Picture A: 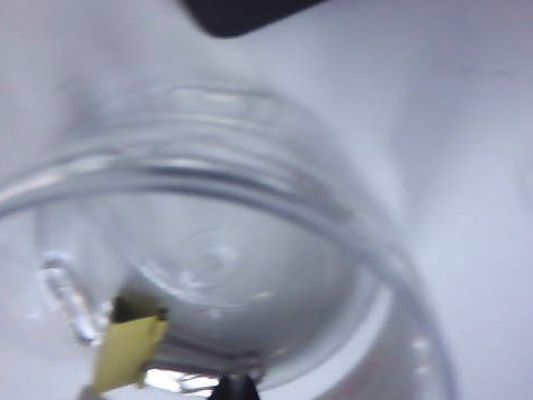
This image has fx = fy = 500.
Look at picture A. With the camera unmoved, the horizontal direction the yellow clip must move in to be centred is right.
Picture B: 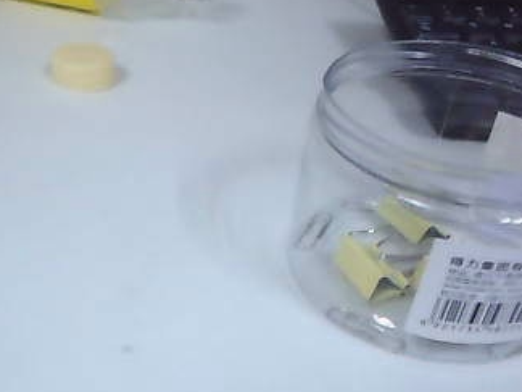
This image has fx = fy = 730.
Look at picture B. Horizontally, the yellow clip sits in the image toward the right.
